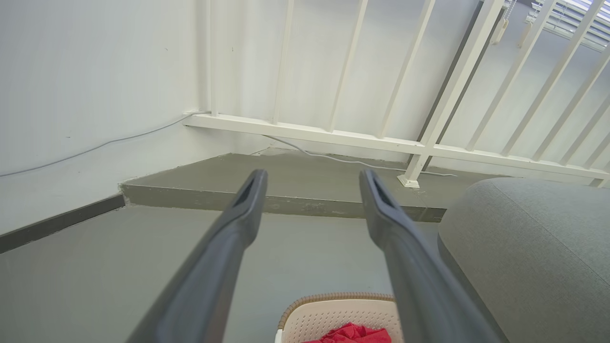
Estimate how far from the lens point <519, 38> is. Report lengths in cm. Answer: ~83.0 centimetres
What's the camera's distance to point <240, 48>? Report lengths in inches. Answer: ~29.2 inches
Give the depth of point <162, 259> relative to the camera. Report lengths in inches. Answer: ~22.2 inches
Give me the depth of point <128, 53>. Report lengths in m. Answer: ~0.517 metres
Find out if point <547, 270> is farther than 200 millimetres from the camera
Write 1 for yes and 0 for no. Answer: 1
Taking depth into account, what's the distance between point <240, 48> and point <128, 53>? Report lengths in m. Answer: ~0.322 metres
